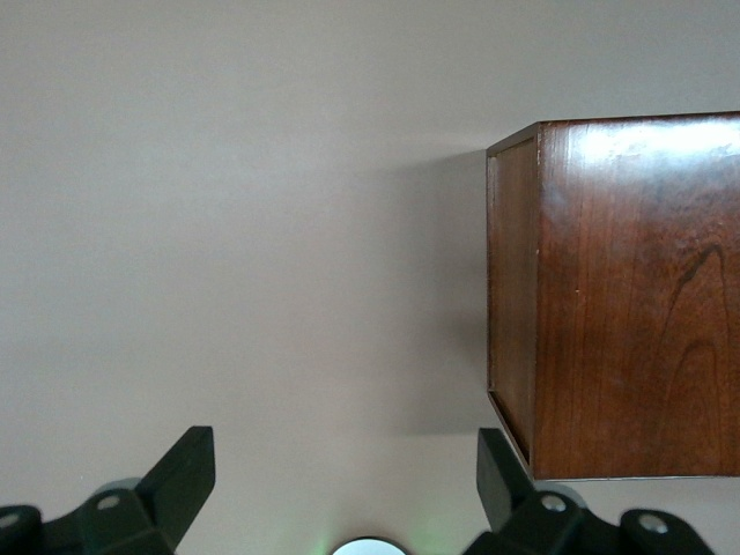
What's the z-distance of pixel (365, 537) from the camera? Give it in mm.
about 699 mm

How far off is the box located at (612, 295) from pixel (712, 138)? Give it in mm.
about 156 mm

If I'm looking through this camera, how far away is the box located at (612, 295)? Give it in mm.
about 406 mm

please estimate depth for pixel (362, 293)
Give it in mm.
about 631 mm

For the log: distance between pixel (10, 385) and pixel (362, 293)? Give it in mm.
about 553 mm

